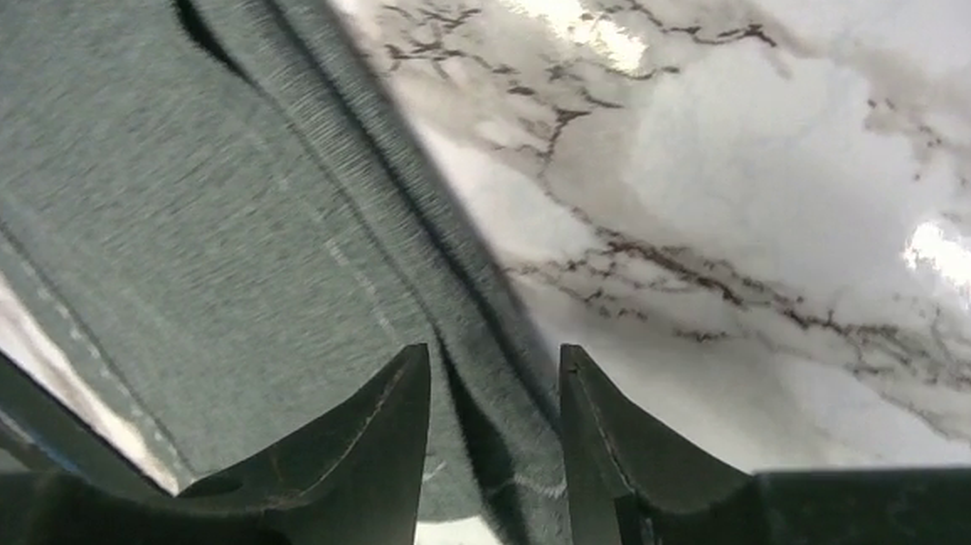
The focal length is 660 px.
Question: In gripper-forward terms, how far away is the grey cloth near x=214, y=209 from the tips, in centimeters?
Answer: 7 cm

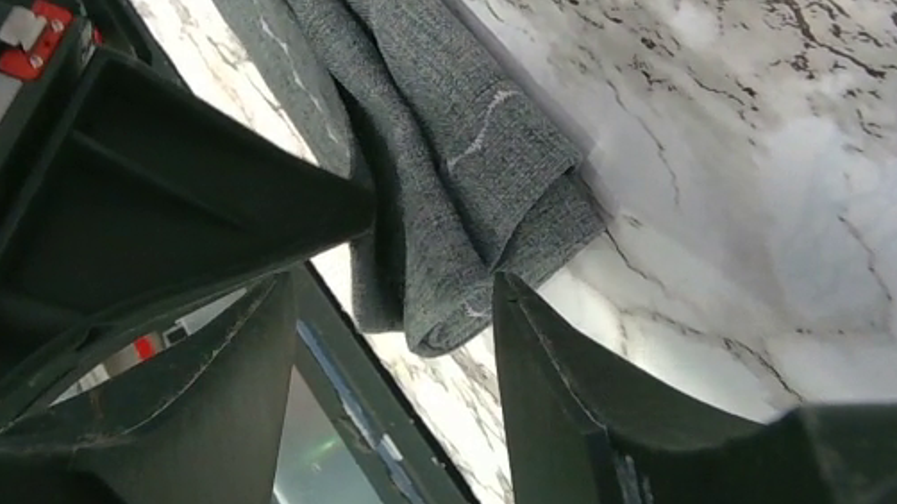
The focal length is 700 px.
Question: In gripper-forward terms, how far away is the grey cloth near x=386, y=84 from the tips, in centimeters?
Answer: 6 cm

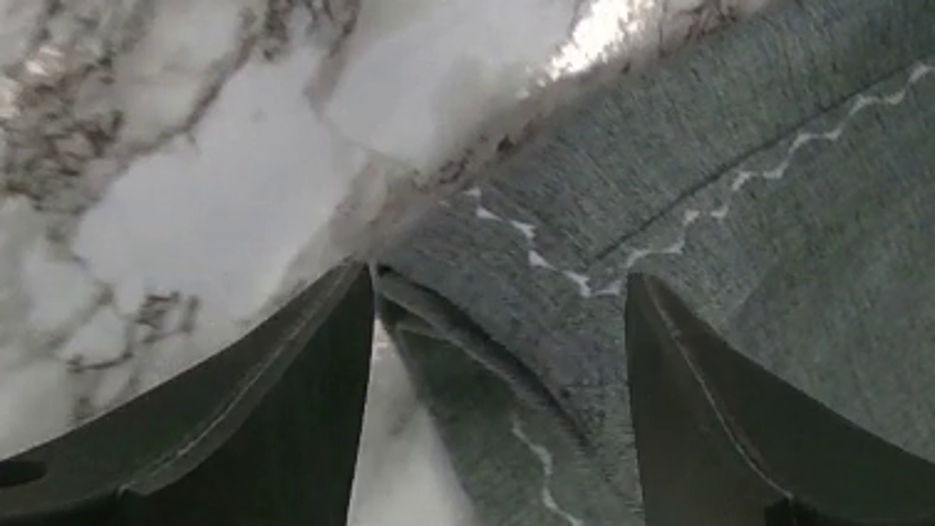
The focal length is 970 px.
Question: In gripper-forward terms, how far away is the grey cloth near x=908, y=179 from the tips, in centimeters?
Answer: 9 cm

